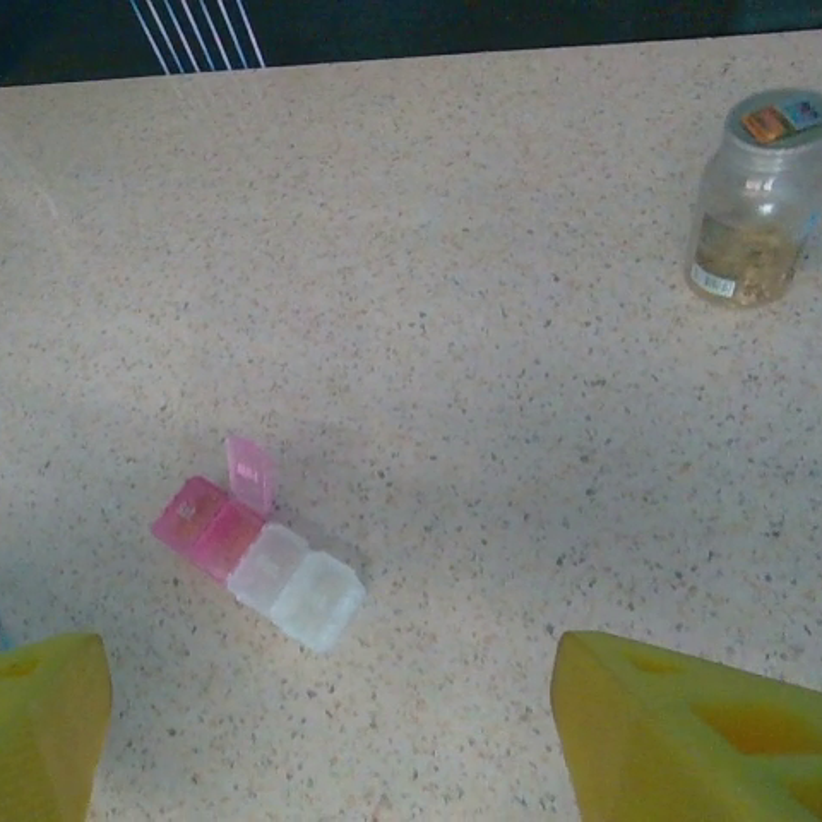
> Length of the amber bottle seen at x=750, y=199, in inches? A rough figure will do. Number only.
4
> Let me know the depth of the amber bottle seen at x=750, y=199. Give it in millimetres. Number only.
286
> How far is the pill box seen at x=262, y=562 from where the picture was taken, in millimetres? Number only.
322
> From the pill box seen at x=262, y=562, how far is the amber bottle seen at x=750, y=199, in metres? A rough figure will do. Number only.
0.27
